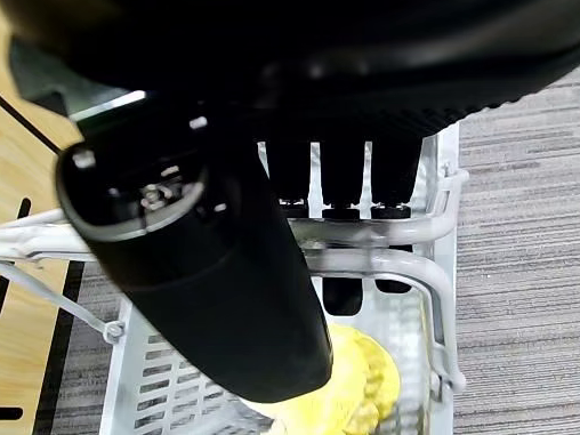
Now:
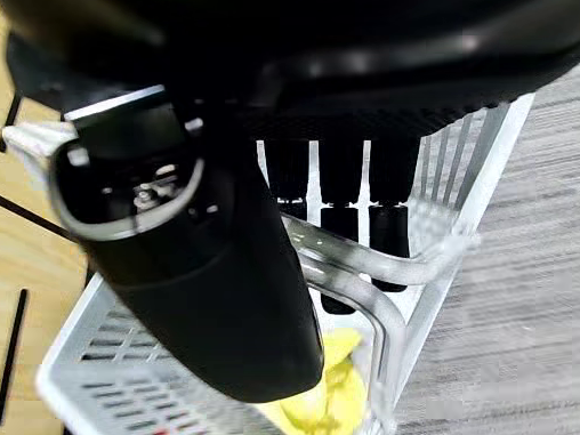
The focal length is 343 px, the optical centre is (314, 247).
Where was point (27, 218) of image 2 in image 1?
[33, 142]
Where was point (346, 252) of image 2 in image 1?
moved
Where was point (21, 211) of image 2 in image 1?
[27, 134]
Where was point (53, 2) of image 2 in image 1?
on the gripper
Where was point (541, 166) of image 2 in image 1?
[511, 142]
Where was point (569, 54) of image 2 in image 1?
on the gripper
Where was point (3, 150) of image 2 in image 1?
hidden
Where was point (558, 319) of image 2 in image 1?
[517, 269]
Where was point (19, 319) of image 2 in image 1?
hidden
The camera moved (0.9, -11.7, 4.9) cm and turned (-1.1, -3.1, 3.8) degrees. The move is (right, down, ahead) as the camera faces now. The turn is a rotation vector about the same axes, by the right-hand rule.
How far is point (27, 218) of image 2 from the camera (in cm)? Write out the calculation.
In image 1: (33, 142)
Lens distortion: small
Corrected for the turn = (33, 142) rotated by (1.1, 3.1, -3.8) degrees = (55, 157)
Shift in y = 157 − 218 = -61 px
Pixels from centre = 157 − 247 = -90 px
Depth = (focal length × move down − pixels from centre × move ahead) / shift = (343 × (-11.7) − (-90) × 4.9) / (-61) = (-4013.1 − (-441)) / (-61) = -3572.1 / (-61) = 58.6 cm
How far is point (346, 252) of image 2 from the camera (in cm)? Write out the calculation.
In image 1: it moved, so can't triangulate
Depth by eye ≈ 10.2 cm
